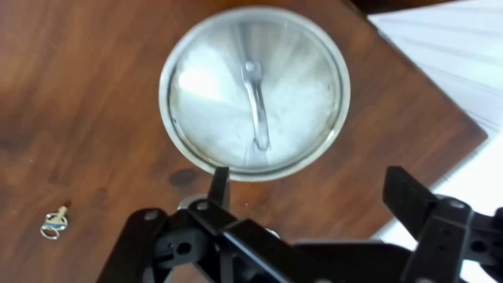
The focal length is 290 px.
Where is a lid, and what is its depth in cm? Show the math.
Pixel: (254, 87)
Endpoints: (159, 94), (349, 94)
Apparent size = 349 - 159 = 190 px
Real size ~ 19.6 cm
Distance from the camera = focal length * real size / apparent size = 290 * 19.6 / 190 = 29.9 cm
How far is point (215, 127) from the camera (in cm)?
32.4
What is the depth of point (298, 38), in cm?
28.0
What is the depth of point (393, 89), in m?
0.339
